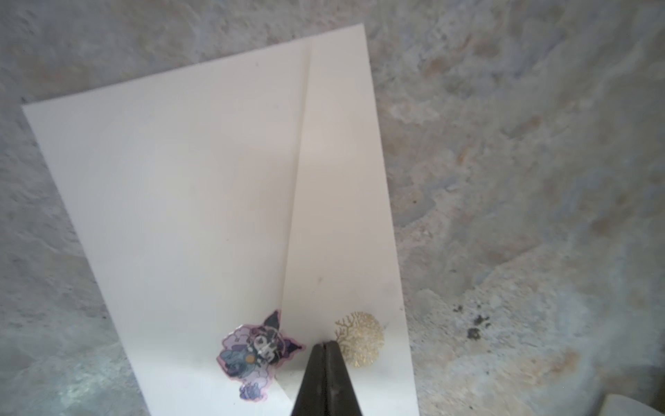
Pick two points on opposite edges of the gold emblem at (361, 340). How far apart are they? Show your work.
Physical size ≈ 2.3 cm
Edges: (351, 313), (371, 364)
Apparent size = √((371 - 351)² + (364 - 313)²) = 55 px
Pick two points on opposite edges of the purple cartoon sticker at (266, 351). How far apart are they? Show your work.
Physical size ≈ 3.0 cm
Edges: (230, 378), (288, 337)
Apparent size = √((288 - 230)² + (378 - 337)²) = 71 px
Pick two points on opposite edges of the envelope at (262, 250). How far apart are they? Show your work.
Physical size ≈ 11.3 cm
Edges: (100, 289), (391, 219)
Apparent size = √((391 - 100)² + (289 - 219)²) = 299 px
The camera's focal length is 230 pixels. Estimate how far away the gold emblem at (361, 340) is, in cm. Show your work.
Distance from the camera = focal length · physical size / apparent size = 230 · 2.3 / 55 = 9.6 cm
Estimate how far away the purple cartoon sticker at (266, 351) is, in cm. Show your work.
Distance from the camera = focal length · physical size / apparent size = 230 · 3.0 / 71 = 9.7 cm
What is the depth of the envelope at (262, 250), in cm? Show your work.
Distance from the camera = focal length · physical size / apparent size = 230 · 11.3 / 299 = 8.7 cm
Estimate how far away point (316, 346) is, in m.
0.088
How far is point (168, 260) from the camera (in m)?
0.087
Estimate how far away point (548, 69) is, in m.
0.079
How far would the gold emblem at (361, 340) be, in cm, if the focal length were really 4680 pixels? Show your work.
Distance from the camera = focal length · physical size / apparent size = 4680 · 2.3 / 55 = 195.7 cm
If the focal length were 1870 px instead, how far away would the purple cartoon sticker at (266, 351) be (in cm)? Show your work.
Distance from the camera = focal length · physical size / apparent size = 1870 · 3.0 / 71 = 79.0 cm
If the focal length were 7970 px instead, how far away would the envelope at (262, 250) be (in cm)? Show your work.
Distance from the camera = focal length · physical size / apparent size = 7970 · 11.3 / 299 = 301.2 cm
